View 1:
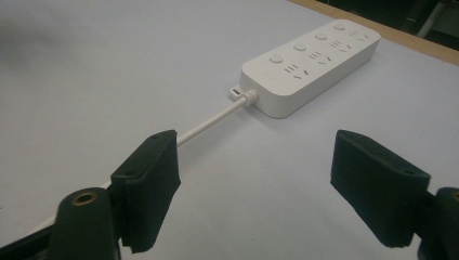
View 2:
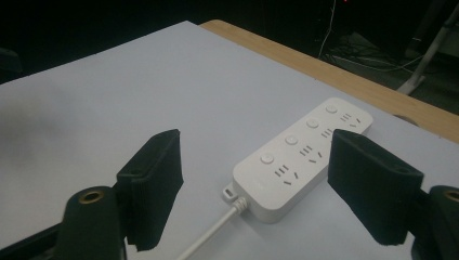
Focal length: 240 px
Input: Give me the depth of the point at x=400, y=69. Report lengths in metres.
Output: 1.701 m
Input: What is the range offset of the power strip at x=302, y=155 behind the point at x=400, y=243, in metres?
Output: 0.195 m
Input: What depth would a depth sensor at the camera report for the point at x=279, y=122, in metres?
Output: 0.351 m
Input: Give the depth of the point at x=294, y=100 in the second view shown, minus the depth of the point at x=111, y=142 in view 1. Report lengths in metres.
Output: 0.165 m
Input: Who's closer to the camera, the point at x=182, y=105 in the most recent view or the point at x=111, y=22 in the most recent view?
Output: The point at x=182, y=105 in the most recent view
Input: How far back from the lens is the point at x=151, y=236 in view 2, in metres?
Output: 0.072 m
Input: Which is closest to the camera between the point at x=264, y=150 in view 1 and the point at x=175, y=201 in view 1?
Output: The point at x=175, y=201 in view 1
